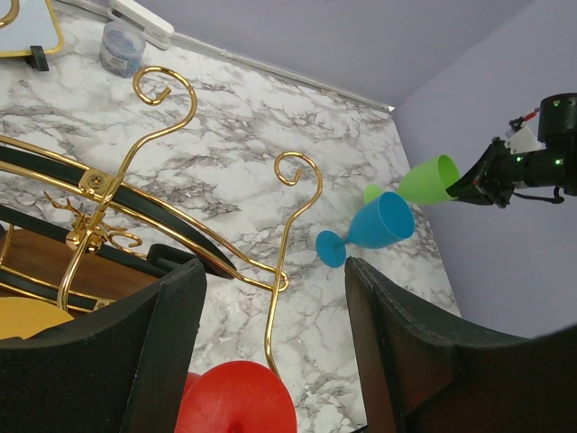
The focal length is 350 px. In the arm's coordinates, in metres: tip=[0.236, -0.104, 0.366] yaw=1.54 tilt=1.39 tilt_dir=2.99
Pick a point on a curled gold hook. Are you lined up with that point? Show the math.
Curled gold hook: pixel (285, 236)
Where the gripper would land if lowered straight down: (114, 354)
Gap right in the picture: about 0.064 m
Gap up in the picture: about 0.065 m
Picture right, in the arm's axes = (cos(yaw), sin(yaw)) = (cos(1.54), sin(1.54)) = (0.031, 1.000)
Picture up, in the arm's axes = (-sin(yaw), cos(yaw)) = (-1.000, 0.031)
Move = gap right * picture right + gap up * picture up = 0.064 * (0.031, 1.000) + 0.065 * (-1.000, 0.031) = (-0.063, 0.066) m
Target = tip + move = (0.236, -0.104) + (-0.063, 0.066) = (0.173, -0.038) m
Length of the move = sqrt((-0.063)^2 + 0.066^2) = 0.091 m
Lined up (within 0.02 m)? 0.091 >= 0.02, so no
